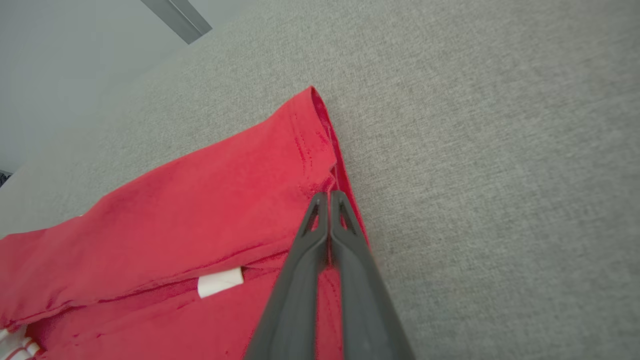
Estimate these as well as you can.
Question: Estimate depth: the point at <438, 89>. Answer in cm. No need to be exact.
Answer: 13 cm

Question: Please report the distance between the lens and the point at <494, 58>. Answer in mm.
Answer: 128 mm

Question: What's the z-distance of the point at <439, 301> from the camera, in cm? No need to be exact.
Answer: 10 cm

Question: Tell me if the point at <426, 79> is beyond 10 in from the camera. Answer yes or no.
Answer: No

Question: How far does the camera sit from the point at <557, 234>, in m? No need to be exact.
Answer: 0.09 m

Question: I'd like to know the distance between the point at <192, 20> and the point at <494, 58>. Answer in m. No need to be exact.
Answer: 0.61 m

